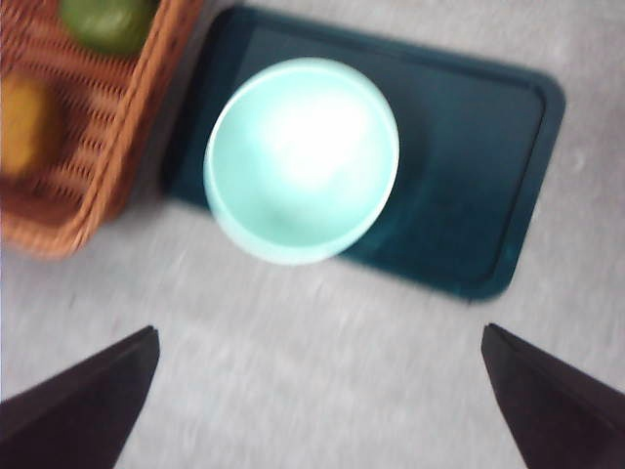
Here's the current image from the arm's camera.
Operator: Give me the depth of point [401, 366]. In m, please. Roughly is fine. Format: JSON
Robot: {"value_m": 0.30}
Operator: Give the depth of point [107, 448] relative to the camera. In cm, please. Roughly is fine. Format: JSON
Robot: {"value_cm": 10}
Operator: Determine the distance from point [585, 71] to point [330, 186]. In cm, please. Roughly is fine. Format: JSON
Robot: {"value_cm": 19}
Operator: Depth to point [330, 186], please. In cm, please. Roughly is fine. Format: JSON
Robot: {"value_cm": 32}
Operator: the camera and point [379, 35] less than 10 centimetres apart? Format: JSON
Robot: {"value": false}
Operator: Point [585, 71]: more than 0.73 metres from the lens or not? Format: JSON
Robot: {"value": false}
